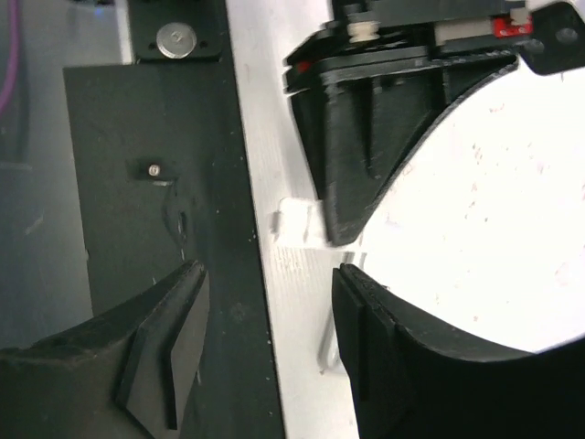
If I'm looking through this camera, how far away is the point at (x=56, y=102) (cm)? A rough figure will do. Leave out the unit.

29

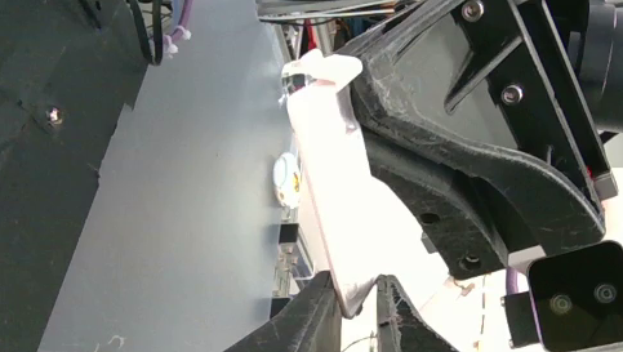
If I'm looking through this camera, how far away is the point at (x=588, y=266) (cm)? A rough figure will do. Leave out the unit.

22

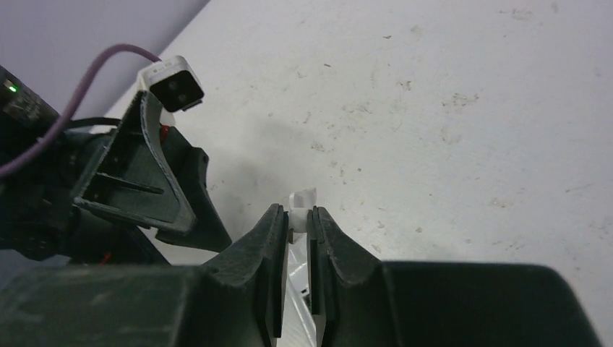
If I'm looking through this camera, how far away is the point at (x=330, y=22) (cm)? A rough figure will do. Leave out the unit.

51

